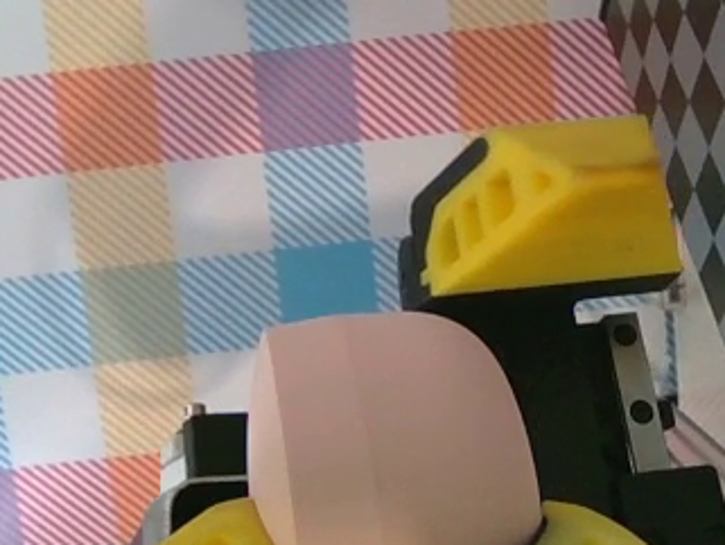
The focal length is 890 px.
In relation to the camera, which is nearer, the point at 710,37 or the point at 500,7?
the point at 710,37

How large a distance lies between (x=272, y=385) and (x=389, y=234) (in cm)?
70.9

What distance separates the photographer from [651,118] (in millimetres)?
626

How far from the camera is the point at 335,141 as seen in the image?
0.78 meters

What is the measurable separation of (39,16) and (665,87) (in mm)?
523

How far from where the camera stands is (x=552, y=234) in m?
0.16

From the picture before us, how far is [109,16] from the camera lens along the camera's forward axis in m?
0.76

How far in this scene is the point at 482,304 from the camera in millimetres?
187

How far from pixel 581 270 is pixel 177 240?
25.98 inches

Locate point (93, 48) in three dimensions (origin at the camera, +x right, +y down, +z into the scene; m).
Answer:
(-0.233, -0.195, 0.767)

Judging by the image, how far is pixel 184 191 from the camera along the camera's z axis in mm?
788

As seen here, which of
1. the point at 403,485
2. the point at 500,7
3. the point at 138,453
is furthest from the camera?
the point at 138,453

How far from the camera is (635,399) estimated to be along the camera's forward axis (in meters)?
0.22

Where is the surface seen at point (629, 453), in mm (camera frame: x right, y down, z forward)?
(64, 43, 213)

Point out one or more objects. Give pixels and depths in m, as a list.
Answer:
- pink pebble-shaped charging case [385,509]: 0.085 m

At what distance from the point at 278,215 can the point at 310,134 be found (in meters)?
0.08

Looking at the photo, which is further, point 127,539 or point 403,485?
point 127,539

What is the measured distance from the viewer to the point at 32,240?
795 mm
